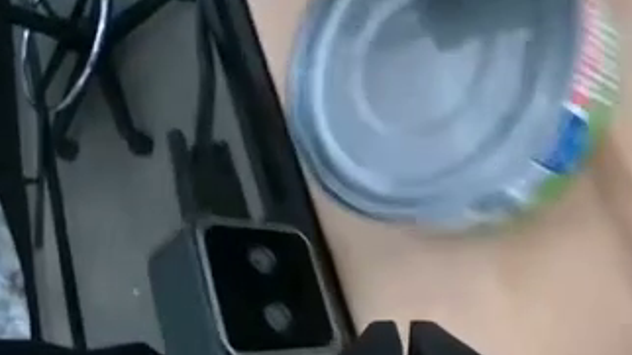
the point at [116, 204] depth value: 179.9 cm.
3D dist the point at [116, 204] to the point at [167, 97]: 34.1 cm.
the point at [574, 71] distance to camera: 14.0 cm.
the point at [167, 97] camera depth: 171.6 cm.
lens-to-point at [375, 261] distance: 20.0 cm.
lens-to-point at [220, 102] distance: 24.3 cm.
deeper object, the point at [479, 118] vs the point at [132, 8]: The point at [132, 8].
